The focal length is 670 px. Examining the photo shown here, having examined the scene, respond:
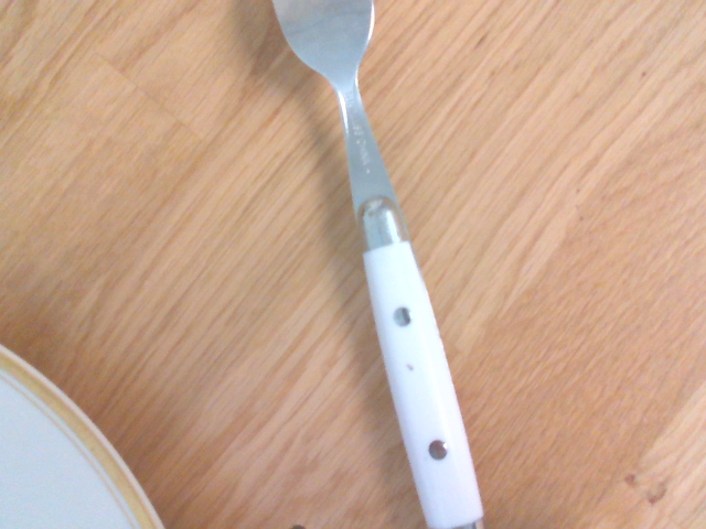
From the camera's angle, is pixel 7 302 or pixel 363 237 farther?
pixel 7 302

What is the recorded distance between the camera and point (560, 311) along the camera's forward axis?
7.18 inches

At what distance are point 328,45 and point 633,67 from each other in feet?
0.278

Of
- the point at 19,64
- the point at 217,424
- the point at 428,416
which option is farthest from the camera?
the point at 19,64

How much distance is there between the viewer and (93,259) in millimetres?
203

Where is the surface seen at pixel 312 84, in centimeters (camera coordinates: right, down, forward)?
(-1.2, -5.2, 19.9)

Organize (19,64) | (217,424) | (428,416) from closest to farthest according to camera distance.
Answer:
1. (428,416)
2. (217,424)
3. (19,64)

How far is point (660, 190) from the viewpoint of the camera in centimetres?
18.2

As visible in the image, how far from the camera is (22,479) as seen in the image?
0.179 meters

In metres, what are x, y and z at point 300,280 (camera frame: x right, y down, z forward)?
(-0.016, 0.006, 0.194)

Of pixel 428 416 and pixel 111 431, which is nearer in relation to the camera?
pixel 428 416

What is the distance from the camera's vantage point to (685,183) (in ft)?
0.595

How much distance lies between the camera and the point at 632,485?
0.175 m

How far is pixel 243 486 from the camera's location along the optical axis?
7.45 inches

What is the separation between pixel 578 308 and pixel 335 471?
0.080 metres

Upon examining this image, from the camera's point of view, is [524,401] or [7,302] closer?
[524,401]

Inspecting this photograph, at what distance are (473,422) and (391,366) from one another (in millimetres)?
29

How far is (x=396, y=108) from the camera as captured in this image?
195 mm

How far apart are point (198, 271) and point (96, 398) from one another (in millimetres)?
47

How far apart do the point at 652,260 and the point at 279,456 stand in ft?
0.378

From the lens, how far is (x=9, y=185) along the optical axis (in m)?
0.210

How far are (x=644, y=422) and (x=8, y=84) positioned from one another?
213mm

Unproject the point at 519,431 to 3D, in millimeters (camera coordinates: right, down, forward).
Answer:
(44, 47, 180)
